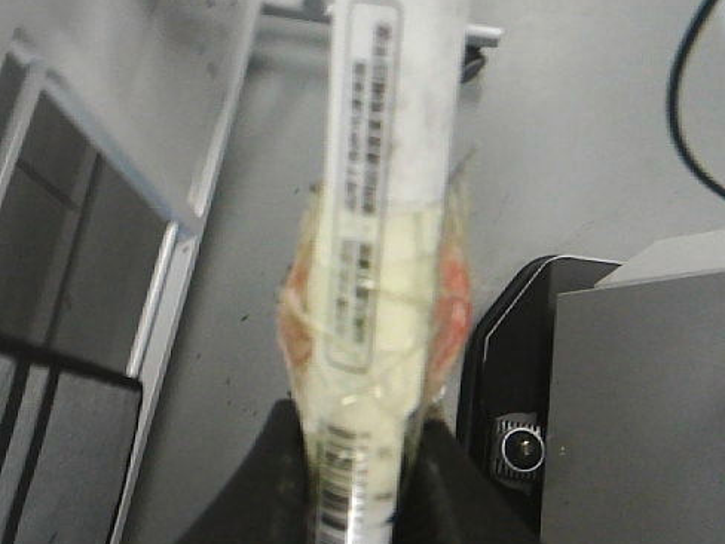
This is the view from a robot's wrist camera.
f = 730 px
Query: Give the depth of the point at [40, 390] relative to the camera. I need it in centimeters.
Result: Roughly 43.2 centimeters
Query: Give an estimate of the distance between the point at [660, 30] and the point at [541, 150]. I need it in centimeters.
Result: Roughly 28.7 centimeters
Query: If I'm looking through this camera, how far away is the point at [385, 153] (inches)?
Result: Roughly 3.2 inches
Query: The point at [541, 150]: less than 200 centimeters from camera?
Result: Yep
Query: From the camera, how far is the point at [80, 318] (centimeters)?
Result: Roughly 106.7 centimeters
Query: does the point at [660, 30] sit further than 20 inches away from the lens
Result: Yep
